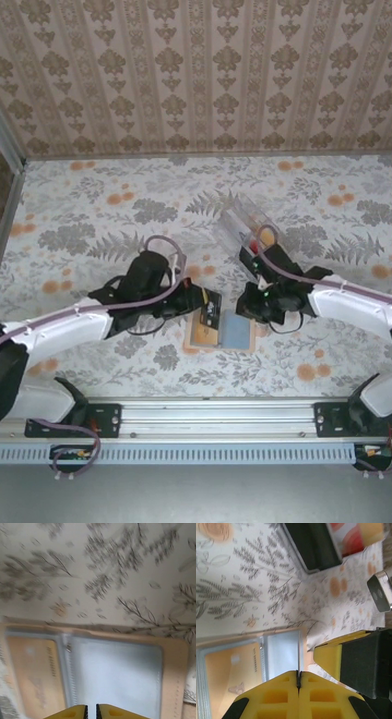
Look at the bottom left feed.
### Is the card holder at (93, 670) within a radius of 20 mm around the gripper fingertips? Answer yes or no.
no

